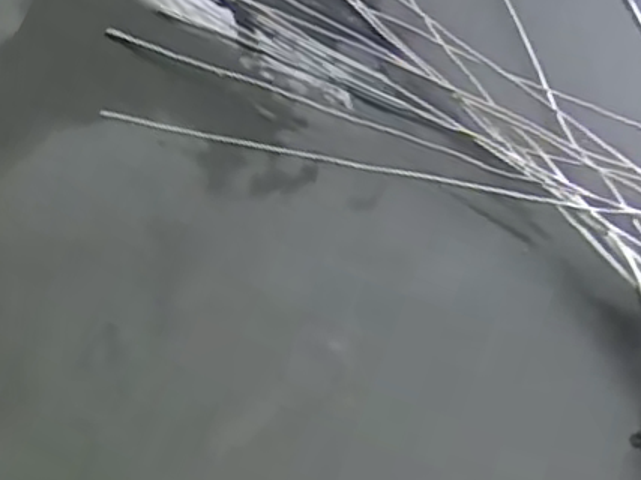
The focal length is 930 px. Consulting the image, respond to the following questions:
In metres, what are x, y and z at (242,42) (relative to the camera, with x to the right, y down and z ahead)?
(-0.059, -0.153, 0.722)

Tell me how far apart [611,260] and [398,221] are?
14.7 centimetres

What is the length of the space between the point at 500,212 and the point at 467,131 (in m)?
0.068

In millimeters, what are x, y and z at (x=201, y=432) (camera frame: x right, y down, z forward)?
(-70, 115, 565)

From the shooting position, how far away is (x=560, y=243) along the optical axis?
62.4 cm

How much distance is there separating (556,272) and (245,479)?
0.244 m

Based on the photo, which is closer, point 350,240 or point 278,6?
point 350,240

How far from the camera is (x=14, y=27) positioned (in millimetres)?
721

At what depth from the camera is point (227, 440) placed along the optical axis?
566 millimetres

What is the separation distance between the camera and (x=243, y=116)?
69.2 centimetres

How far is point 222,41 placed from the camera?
0.722m

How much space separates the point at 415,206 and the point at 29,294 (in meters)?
0.259

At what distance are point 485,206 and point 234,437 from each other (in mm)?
233

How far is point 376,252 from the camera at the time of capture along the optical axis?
63.6 cm

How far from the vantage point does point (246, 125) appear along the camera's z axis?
2.253ft

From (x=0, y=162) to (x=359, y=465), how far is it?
339 mm

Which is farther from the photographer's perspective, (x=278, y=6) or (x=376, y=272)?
(x=278, y=6)

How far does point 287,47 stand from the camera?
0.714m

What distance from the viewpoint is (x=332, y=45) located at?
72.1 centimetres

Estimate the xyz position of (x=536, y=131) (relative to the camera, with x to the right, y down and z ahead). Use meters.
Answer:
(0.155, -0.078, 0.656)
